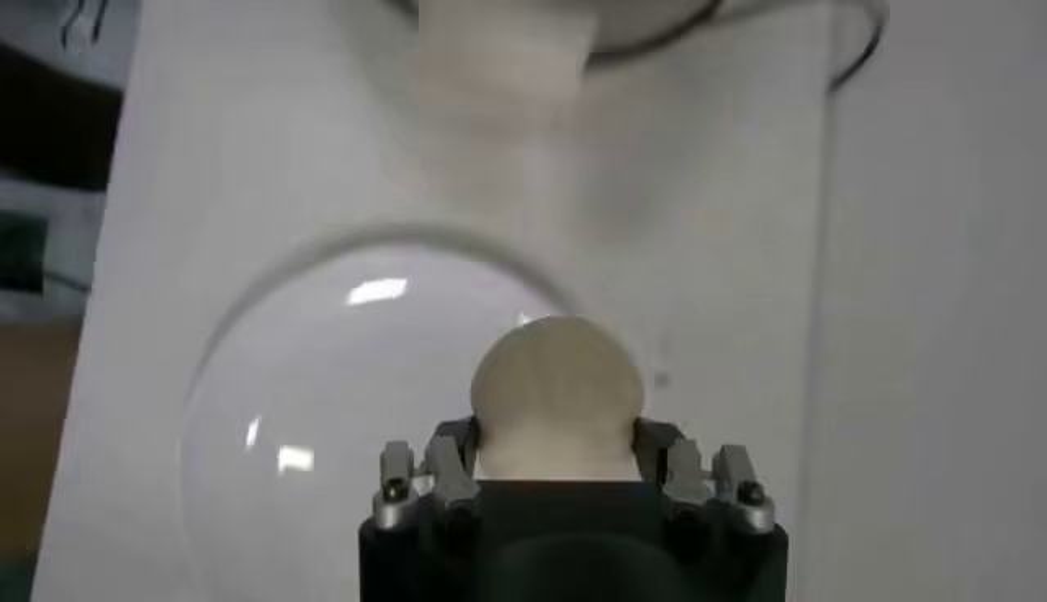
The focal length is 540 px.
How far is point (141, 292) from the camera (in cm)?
38.4
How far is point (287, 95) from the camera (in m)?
0.41
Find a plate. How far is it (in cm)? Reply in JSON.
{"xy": [311, 409], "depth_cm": 39.9}
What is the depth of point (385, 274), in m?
0.40
